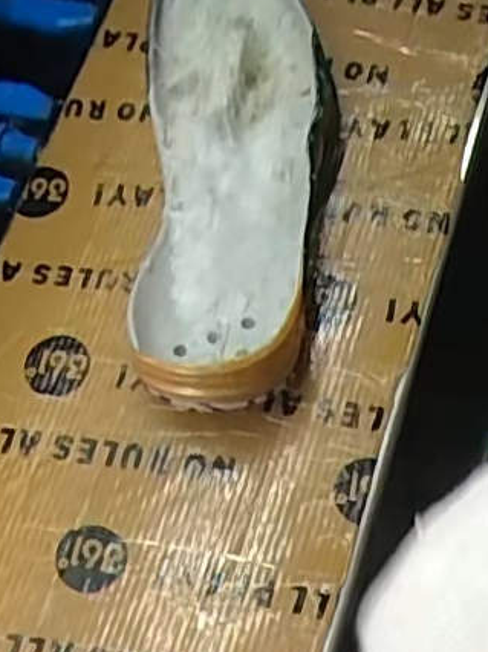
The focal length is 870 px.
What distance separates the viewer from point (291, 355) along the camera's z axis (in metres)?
0.40

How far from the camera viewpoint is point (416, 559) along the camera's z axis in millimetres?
228

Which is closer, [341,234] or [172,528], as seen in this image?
[172,528]

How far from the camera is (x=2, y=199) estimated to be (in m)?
0.56

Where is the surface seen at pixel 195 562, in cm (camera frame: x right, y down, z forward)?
(-2.3, 11.0, 39.7)

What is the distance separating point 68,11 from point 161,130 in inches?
7.83

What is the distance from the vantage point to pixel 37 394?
0.44 meters

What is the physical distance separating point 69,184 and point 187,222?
0.10 metres

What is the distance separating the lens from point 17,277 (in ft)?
1.57

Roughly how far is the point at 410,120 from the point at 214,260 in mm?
145

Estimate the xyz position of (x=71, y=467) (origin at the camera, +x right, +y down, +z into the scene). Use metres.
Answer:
(-0.084, 0.069, 0.424)

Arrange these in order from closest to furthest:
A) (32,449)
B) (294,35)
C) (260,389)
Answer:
(260,389), (32,449), (294,35)

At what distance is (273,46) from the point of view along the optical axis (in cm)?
48.3

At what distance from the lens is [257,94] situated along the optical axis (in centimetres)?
47.9

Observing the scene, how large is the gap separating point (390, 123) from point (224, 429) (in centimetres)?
19.7

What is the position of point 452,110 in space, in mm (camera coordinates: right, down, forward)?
(114, -116, 491)

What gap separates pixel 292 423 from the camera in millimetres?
423

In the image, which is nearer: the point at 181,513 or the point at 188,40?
the point at 181,513

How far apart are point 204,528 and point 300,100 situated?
234 mm

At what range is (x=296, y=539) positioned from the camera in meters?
0.40

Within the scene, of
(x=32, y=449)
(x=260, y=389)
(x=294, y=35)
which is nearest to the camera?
(x=260, y=389)

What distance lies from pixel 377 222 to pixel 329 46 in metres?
0.12
